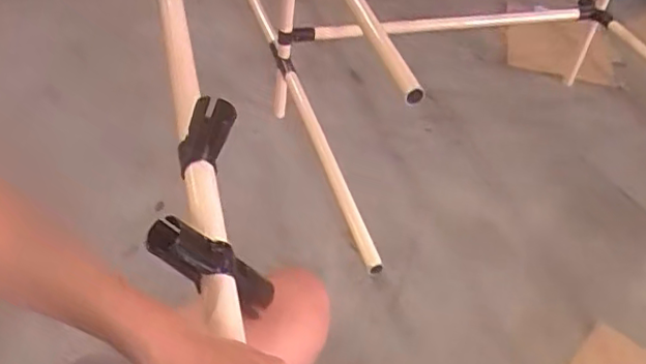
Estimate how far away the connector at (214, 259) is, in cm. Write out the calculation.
Endpoints: (156, 219), (263, 309)
Actual span ~ 11.2 cm
Span in the image = sqrt((263 - 156)**2 + (309 - 219)**2) = 140 px
Focal length ~ 660 px
Depth = focal length * actual span / span in the image = 660 * 11.2 / 140 = 52.8 cm
